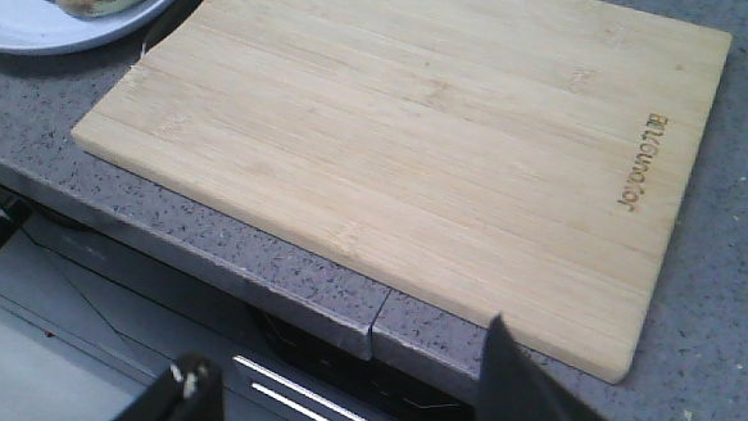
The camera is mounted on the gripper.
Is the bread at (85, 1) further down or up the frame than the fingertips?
Up.

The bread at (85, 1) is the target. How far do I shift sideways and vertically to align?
Left: 0.181 m and up: 0.058 m.

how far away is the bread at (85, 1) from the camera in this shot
Approx. 0.450 m.

